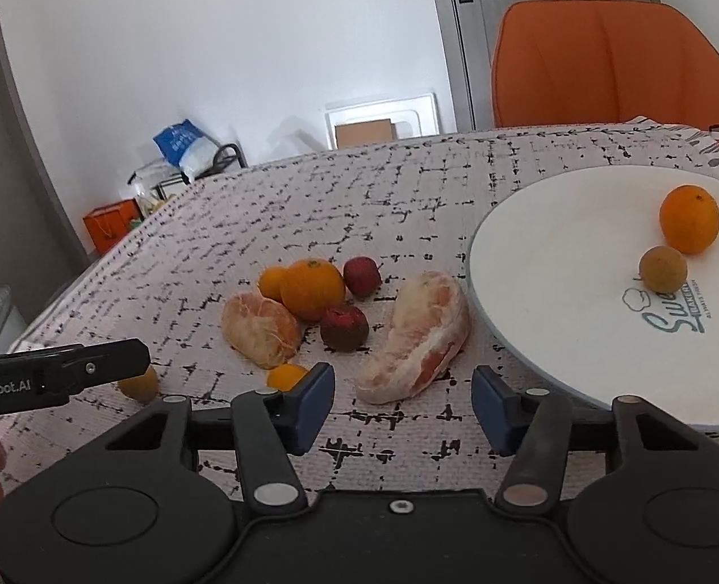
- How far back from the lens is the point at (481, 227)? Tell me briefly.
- Roughly 21.7cm from the viewpoint.
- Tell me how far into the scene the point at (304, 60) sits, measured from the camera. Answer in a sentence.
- The depth is 157.5cm.
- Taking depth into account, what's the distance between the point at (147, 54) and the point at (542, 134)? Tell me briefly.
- 205.3cm
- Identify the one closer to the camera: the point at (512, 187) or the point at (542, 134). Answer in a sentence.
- The point at (512, 187) is nearer.
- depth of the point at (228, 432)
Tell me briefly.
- 8.8cm.
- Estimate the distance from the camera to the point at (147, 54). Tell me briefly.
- Roughly 167.5cm.
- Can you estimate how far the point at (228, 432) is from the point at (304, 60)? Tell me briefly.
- Estimated: 179.9cm.
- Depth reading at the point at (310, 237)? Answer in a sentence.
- That's 33.0cm.
